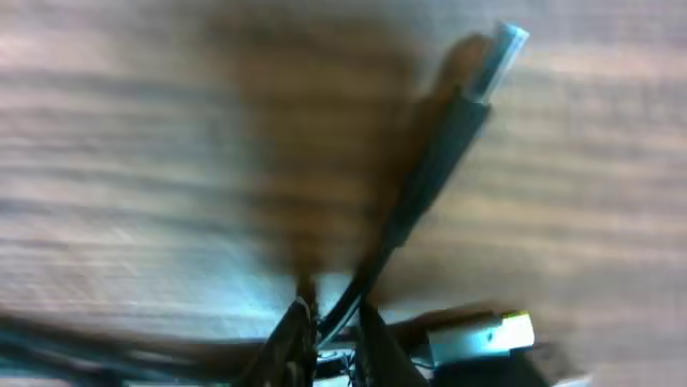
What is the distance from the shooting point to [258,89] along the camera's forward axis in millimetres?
74

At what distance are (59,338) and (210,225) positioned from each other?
0.059 meters

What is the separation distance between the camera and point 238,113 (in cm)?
7.6

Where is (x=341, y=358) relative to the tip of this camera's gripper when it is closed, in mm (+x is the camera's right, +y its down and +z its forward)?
(1, 13, 6)

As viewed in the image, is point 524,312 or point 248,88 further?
point 524,312

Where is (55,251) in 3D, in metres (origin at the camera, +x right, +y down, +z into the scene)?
(-0.072, 0.015, 0.087)

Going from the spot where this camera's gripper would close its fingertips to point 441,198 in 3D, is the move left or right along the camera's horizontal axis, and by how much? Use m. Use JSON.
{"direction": "right", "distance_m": 0.025}

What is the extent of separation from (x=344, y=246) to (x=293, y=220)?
14 mm

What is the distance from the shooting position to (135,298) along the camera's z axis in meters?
0.093

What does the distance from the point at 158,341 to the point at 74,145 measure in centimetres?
5.8

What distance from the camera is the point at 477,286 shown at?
94 millimetres

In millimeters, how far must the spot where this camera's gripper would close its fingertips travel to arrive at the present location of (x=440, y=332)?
29

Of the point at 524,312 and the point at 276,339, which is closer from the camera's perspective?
the point at 276,339

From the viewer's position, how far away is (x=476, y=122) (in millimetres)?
77

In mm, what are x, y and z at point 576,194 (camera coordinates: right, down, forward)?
(58, 1, 84)

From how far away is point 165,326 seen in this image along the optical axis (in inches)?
3.81

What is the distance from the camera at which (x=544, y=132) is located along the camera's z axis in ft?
0.258

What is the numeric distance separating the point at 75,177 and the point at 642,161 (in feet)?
0.437

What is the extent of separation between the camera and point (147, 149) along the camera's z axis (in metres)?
0.078

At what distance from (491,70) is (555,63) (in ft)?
0.045

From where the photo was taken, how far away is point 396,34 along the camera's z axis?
7.1 centimetres

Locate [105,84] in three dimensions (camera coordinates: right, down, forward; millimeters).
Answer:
(-50, -23, 73)

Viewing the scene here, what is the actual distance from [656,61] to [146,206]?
0.119 metres

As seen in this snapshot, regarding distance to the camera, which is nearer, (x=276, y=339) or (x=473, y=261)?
(x=276, y=339)
